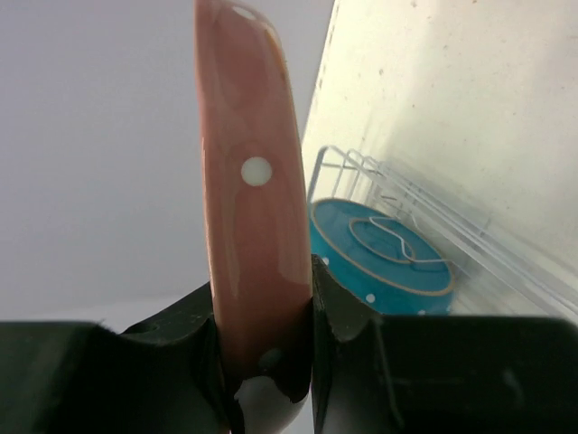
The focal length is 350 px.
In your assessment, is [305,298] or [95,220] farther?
[95,220]

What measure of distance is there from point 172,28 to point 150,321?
1.713 ft

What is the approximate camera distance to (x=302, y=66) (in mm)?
608

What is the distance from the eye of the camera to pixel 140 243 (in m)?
0.636

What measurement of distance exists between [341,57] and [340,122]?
0.335 feet

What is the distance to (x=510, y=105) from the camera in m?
0.349

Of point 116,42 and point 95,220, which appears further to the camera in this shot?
point 95,220

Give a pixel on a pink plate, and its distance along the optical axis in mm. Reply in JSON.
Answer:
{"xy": [253, 199], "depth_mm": 84}

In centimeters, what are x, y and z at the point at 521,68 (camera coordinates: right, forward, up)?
(22.3, 33.8, 14.9)

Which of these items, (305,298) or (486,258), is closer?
(305,298)

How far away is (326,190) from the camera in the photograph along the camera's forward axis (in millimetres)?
623

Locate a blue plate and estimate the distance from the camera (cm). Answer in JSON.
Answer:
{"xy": [380, 263], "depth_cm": 33.0}

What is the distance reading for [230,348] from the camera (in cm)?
8.7

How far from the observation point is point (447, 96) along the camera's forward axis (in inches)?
16.09

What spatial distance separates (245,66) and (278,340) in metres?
0.068

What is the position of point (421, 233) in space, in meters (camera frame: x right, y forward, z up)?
(0.167, 0.454, -0.015)

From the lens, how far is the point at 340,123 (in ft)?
1.904

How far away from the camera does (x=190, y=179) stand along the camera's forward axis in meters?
0.619

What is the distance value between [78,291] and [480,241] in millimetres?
645
